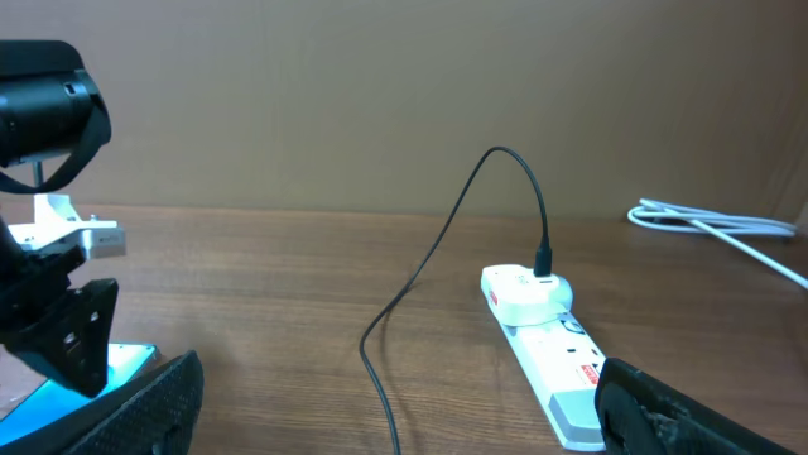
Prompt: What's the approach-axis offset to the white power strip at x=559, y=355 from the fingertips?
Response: 184 mm.

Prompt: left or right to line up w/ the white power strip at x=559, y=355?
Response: Right.

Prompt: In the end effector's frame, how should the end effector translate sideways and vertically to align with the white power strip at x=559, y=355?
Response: 127 mm to the right; 159 mm down.

